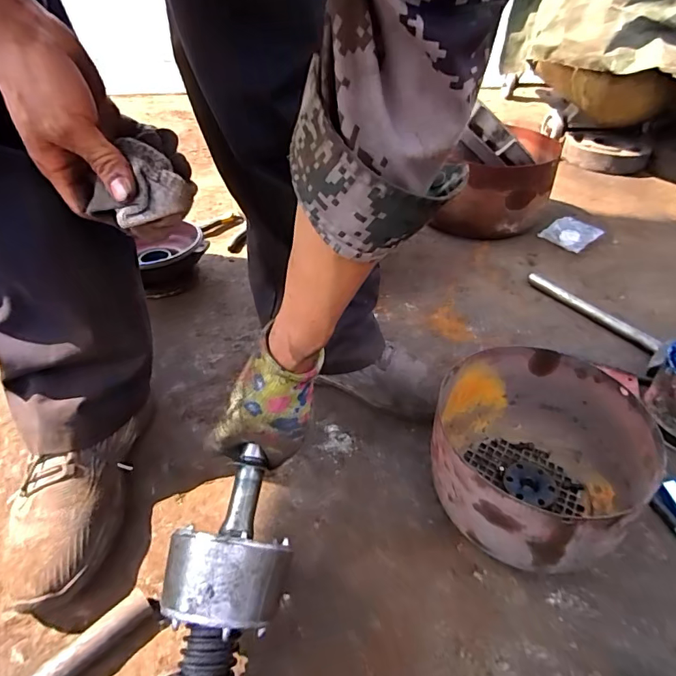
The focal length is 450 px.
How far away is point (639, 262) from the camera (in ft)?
3.043

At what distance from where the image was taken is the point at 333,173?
0.266m

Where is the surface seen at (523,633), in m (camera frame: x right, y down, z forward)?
(0.170, 0.266, 0.423)

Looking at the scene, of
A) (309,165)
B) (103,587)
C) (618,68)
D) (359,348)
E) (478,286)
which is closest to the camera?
(309,165)

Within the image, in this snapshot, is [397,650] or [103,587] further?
[103,587]

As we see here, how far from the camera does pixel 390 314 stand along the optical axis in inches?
30.40

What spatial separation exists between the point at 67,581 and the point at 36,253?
11.39 inches

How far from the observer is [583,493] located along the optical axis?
50.7 cm

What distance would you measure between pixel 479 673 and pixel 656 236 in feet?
3.282

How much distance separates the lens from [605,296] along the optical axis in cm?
83.0

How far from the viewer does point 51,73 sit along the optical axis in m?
0.309

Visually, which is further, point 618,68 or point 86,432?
point 618,68

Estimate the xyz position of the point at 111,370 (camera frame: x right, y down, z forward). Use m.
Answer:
(-0.230, 0.031, 0.477)

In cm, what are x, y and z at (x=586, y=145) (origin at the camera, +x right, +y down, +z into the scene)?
(77.9, -60.6, 134.8)

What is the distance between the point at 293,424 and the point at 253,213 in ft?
0.758

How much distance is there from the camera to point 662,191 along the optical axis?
3.873 ft

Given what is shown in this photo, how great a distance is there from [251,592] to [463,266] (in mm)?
711

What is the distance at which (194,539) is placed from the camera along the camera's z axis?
370 mm

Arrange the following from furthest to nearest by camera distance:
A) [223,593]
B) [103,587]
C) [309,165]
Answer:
1. [103,587]
2. [223,593]
3. [309,165]

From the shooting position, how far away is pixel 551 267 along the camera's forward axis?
0.898 m

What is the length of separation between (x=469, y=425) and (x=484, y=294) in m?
0.335

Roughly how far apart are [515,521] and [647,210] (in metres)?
1.052

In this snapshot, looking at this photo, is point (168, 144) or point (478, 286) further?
point (478, 286)
